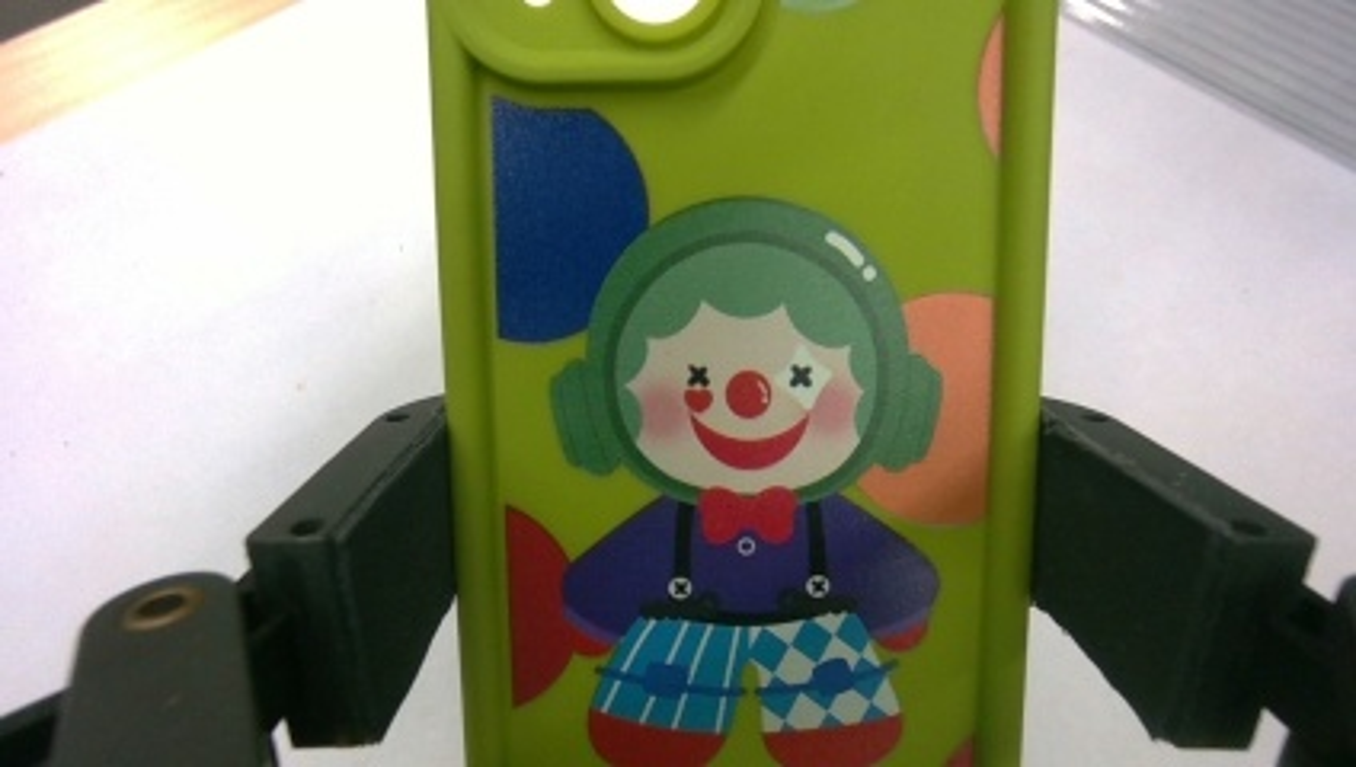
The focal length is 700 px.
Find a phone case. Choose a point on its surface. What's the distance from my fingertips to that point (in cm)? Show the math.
Where the fingertips would meet: at (737, 429), depth ~ 11.4 cm
Phone case: at (740, 170), depth ~ 7.6 cm
Forward = object depth - fingertip depth = 7.6 - 11.4 = -3.8 cm
Right of the fingertips ~ -0.3 cm
Down from the fingertips ~ -3.1 cm
Distance = sqrt(forward**2 + right**2 + down**2) = sqrt((-3.8)**2 + (-0.3)**2 + (-3.1)**2) = 4.9 cm
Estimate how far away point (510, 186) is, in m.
0.077
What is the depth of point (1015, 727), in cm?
8.7
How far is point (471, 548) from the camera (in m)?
0.082
